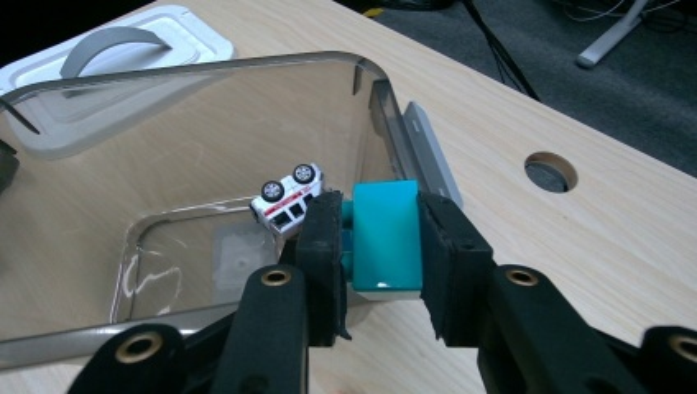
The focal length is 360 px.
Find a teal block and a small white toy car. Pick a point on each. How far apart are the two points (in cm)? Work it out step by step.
Teal block: pixel (385, 210), depth ≈ 9.6 cm
Small white toy car: pixel (280, 207), depth ≈ 26.8 cm
Offset across the image ≈ 6.1 cm
Depth offset = 26.8 - 9.6 = 17.2 cm
Distance = √(offset across the image² + depth offset²) = √(6.1² + 17.2²) = 18.2 cm
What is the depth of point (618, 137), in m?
1.214
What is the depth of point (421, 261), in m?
0.089
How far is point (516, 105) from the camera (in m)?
0.391
